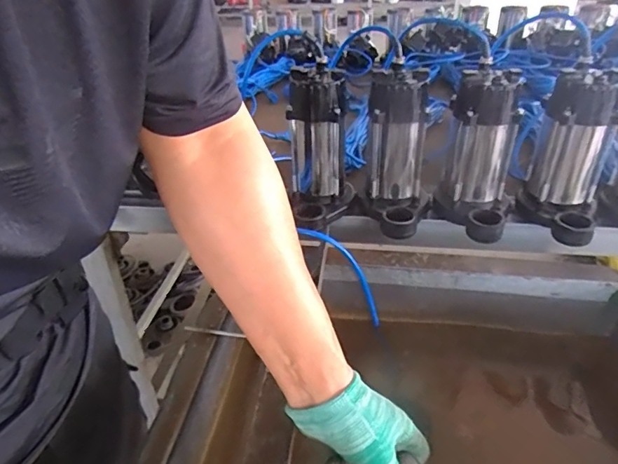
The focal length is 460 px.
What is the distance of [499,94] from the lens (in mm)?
669

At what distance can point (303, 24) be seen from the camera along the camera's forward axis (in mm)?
1631

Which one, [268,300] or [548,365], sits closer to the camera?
[268,300]

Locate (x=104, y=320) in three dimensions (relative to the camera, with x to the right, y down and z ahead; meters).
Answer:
(-0.263, 0.114, 0.594)

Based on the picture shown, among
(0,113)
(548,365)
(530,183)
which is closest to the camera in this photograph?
(0,113)

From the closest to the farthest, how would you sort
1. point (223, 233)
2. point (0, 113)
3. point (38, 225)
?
point (0, 113)
point (38, 225)
point (223, 233)

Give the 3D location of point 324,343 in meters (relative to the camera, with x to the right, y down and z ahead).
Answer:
(0.013, 0.095, 0.395)

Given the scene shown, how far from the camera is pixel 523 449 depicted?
0.628 metres

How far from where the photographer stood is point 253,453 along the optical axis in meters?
0.439

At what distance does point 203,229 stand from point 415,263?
1.301ft

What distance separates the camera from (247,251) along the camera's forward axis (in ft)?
1.265

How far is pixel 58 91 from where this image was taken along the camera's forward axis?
0.252 metres

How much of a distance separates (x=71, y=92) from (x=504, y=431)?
0.669 metres

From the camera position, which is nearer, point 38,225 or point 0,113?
point 0,113

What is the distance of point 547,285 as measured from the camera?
0.659 metres

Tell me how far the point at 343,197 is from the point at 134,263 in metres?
1.309

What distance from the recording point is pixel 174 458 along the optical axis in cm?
45.5

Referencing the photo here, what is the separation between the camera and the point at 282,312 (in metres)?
0.391

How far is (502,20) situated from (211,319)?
1.458m

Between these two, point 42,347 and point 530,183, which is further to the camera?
point 530,183

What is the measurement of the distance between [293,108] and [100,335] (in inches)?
16.58

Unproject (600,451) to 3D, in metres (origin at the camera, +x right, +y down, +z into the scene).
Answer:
(0.387, 0.291, 0.616)

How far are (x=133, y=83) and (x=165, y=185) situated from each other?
0.379 ft
